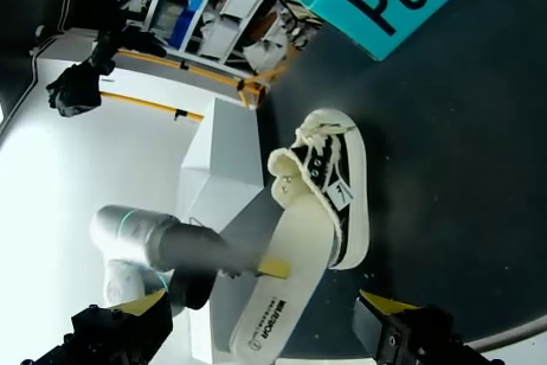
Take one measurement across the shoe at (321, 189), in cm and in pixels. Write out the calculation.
Physical span ≈ 13.4 cm
Edge pixels: (273, 192), (366, 187)
Span in pixels = √((366 - 273)² + (192 - 187)²) = 93 px
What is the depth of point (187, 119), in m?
2.193
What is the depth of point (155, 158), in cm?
186.4
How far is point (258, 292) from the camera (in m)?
0.304
